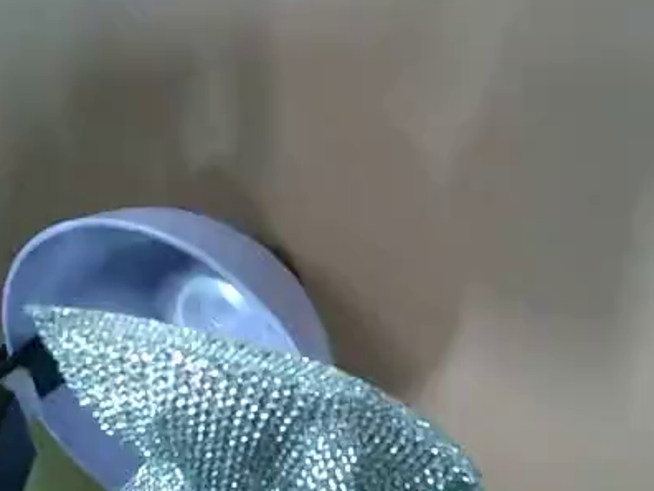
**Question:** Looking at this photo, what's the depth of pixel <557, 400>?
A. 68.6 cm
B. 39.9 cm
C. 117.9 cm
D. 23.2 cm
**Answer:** D

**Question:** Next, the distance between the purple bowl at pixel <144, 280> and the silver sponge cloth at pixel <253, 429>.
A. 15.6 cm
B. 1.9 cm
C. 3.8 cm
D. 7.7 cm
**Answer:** A

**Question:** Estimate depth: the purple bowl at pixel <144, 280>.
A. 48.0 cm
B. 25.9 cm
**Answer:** B

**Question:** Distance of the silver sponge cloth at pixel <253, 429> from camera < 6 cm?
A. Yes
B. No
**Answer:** B

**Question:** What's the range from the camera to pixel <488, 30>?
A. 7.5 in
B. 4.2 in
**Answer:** A

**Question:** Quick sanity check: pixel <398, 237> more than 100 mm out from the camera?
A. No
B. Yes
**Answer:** B

